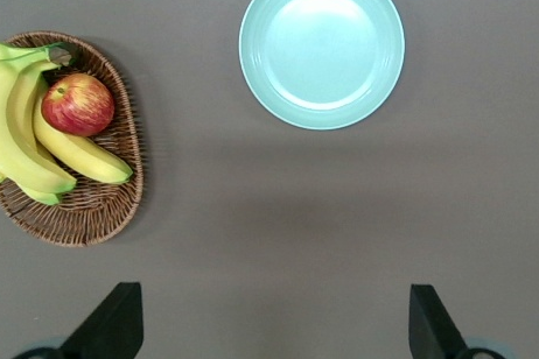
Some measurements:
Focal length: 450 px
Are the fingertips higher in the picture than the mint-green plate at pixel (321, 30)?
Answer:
No.
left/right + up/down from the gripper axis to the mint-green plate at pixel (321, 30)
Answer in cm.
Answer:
It's 2.9 centimetres right and 14.0 centimetres up.
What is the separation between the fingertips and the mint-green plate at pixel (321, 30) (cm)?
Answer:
Around 42.6 centimetres, I'd say.
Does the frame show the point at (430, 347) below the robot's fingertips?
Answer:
Yes.
